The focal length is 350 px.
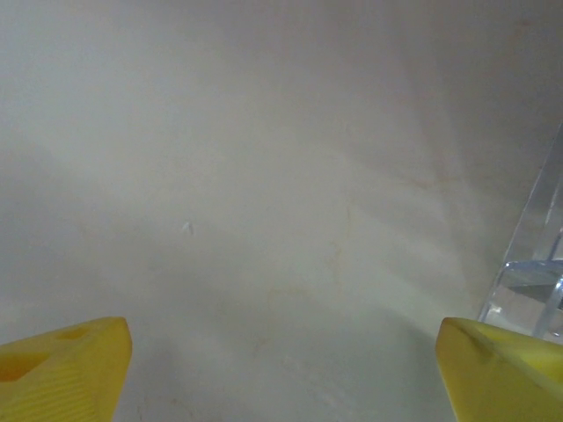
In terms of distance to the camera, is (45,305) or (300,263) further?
(45,305)

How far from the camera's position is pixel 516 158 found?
105 mm

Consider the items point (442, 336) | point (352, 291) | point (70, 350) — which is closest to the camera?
point (70, 350)

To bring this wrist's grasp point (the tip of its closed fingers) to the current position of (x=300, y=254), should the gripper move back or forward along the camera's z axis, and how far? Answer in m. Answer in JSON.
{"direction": "forward", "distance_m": 0.027}

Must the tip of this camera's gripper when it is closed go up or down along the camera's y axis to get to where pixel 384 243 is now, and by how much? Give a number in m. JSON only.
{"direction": "up", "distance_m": 0.023}

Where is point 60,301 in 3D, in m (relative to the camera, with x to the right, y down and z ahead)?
(-0.094, 0.039, 0.147)

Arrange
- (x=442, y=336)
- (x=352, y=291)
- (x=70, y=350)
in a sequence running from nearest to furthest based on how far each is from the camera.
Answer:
(x=70, y=350) → (x=442, y=336) → (x=352, y=291)

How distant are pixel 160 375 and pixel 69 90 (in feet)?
0.409

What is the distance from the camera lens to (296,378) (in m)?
0.121

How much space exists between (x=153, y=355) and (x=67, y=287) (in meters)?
0.049

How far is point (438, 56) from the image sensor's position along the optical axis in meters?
0.110

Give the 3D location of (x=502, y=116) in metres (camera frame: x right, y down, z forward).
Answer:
(0.069, -0.029, 0.106)

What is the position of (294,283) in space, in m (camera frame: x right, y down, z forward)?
(0.005, 0.025, 0.122)

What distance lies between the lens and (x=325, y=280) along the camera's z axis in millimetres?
119

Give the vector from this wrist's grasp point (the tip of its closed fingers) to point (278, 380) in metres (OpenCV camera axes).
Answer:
(-0.002, 0.027, 0.029)

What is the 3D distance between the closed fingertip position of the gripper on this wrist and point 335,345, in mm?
32

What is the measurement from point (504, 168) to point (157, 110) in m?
0.124

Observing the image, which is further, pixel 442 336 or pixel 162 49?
pixel 162 49

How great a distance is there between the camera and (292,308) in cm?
12.2

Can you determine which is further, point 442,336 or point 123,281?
point 123,281

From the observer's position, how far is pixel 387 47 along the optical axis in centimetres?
11.4

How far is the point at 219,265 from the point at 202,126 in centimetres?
5.3

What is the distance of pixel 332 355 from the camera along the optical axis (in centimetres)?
11.8

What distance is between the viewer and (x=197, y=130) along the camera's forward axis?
131 millimetres

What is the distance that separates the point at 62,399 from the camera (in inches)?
2.66

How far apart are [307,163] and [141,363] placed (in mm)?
103

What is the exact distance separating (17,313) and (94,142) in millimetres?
85
